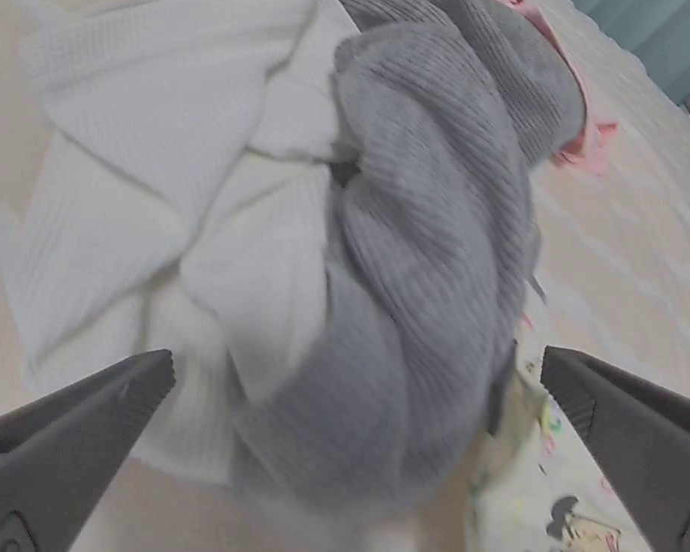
Q: depth from camera for point (601, 344)
(Unit: millimeters)
A: 210
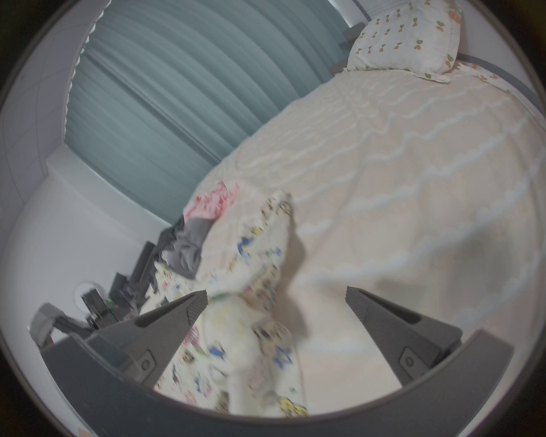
Q: depth from camera for point (366, 235)
(Unit: millimeters)
A: 140
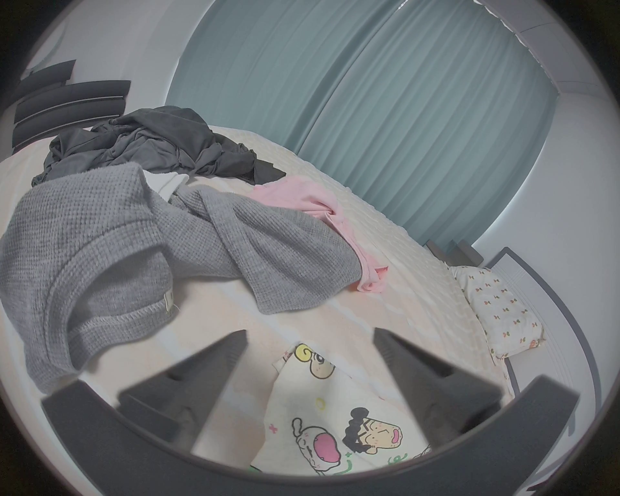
Q: depth from camera for point (316, 141)
(Unit: millimeters)
A: 1052
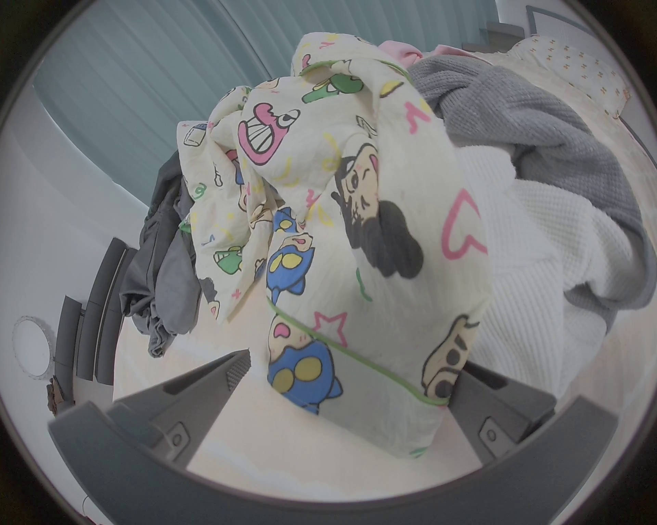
Q: depth from camera for point (317, 143)
(Unit: millimeters)
A: 77
